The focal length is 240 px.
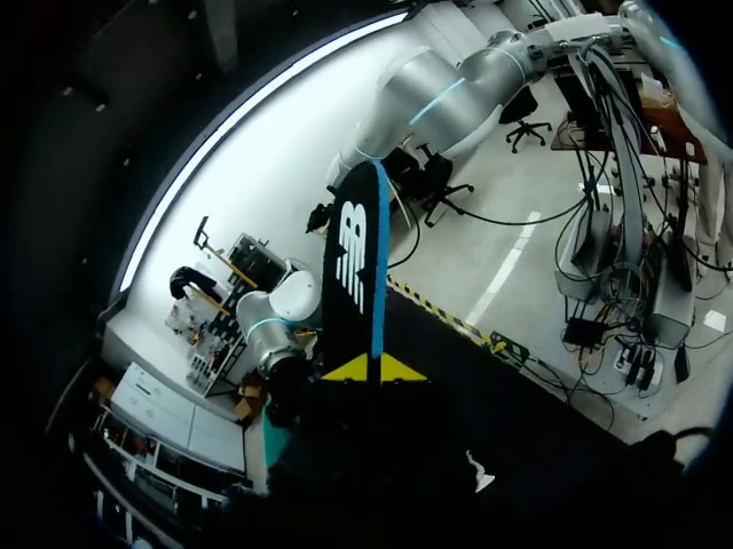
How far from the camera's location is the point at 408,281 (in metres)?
2.19

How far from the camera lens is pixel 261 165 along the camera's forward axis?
2547 millimetres

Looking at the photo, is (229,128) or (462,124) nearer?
(462,124)

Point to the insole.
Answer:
(353,269)

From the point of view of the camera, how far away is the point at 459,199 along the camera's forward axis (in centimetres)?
241.7

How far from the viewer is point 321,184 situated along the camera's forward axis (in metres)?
2.88

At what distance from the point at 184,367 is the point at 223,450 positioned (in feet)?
4.38

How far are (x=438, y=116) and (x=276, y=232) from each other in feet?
9.41

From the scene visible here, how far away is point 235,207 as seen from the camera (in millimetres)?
2558

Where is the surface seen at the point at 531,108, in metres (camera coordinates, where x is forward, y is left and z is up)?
(1.768, -1.776, 1.787)

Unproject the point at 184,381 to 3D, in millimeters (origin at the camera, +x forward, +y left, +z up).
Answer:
(2332, 2600, -1567)

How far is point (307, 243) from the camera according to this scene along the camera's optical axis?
9.882 feet

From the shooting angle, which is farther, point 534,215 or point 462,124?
point 534,215

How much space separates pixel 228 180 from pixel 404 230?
7.512 ft

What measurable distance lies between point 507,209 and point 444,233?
0.67 meters

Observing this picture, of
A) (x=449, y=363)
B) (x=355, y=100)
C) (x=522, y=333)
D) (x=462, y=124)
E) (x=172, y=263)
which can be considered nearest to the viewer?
(x=462, y=124)

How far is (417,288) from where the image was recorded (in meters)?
2.04

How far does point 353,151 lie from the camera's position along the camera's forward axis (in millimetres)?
449
